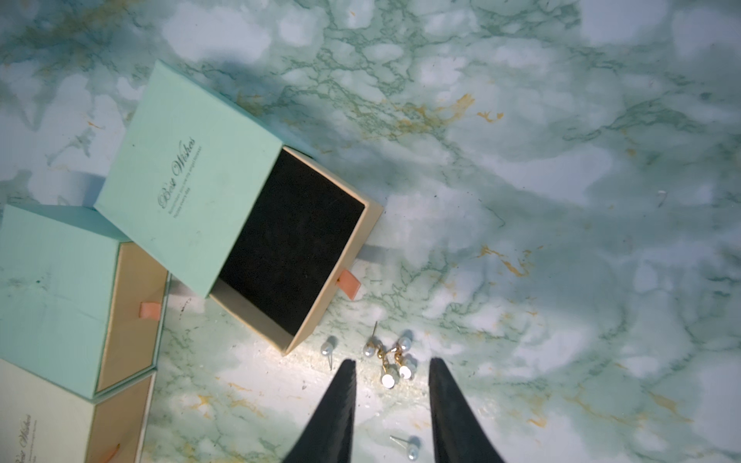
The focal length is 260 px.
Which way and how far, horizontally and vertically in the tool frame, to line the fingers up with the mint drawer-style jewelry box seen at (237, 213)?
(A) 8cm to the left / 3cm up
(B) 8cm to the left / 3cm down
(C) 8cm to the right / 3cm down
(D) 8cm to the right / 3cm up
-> A
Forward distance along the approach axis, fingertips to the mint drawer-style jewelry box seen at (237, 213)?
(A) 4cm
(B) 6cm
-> B
